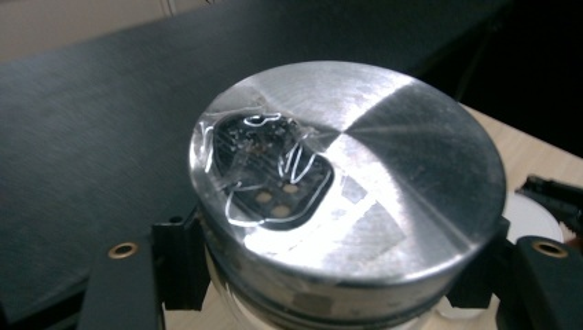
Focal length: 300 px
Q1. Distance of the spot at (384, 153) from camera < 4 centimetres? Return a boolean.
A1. False

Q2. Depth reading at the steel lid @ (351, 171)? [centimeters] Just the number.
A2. 7.6

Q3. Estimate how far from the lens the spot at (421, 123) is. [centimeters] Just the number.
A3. 8.9

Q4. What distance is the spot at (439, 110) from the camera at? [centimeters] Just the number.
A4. 9.2

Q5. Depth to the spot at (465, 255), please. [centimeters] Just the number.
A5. 6.3

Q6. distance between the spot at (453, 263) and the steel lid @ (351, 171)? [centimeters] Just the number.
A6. 3.0

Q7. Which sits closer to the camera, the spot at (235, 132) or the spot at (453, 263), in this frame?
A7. spot at (453, 263)

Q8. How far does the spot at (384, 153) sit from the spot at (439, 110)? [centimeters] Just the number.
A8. 2.8

